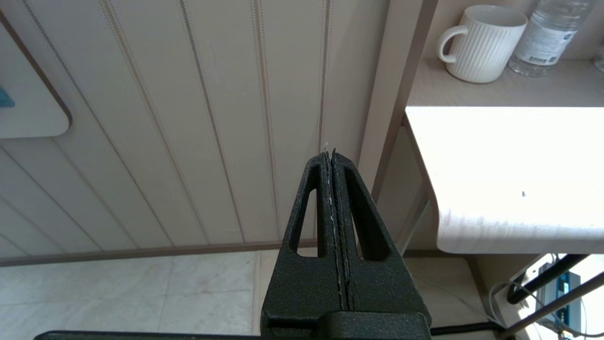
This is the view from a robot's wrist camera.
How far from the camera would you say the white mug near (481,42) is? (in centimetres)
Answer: Its depth is about 50.1 cm.
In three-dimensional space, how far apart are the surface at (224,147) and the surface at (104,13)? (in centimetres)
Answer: I get 36.8 cm.
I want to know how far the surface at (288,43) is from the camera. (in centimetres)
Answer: It's about 61.0 cm away.
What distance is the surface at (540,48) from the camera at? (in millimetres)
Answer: Maybe 535 mm.
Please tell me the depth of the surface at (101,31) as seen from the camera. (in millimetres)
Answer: About 572 mm.
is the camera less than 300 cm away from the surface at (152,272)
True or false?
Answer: True
